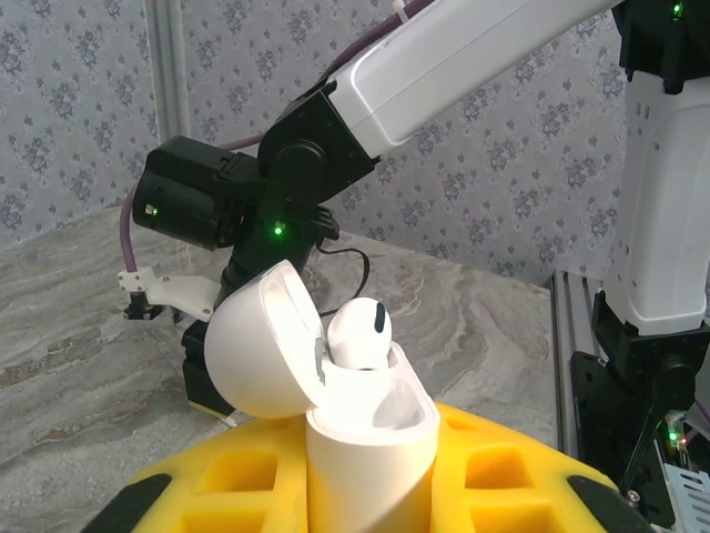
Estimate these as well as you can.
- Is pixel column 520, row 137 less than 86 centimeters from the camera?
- yes
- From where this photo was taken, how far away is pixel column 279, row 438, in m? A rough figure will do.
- about 0.07 meters
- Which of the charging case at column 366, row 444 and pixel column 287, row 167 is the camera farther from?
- pixel column 287, row 167
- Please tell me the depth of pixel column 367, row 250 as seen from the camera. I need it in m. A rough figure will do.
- about 0.69 meters
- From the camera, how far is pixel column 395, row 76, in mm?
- about 253 millimeters
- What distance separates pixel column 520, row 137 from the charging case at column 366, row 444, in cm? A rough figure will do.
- about 67 centimeters
